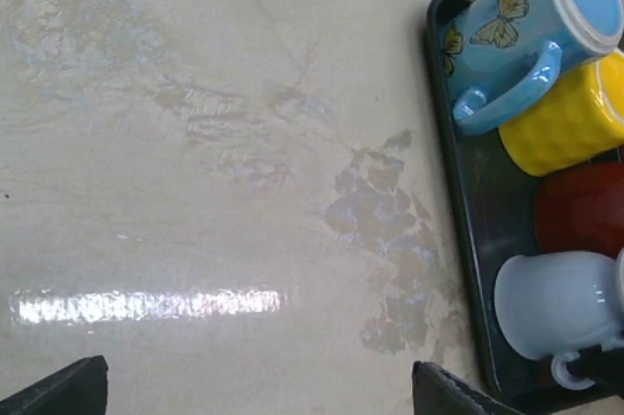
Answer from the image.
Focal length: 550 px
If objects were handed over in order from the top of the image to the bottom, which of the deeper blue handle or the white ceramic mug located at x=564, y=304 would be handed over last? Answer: the white ceramic mug
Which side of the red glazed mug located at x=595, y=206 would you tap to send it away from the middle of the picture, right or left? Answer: left
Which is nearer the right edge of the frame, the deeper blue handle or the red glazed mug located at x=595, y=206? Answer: the red glazed mug
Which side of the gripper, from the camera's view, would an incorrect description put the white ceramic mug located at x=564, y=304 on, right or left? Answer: left
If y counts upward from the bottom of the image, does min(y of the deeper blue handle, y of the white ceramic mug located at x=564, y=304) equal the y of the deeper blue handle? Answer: no
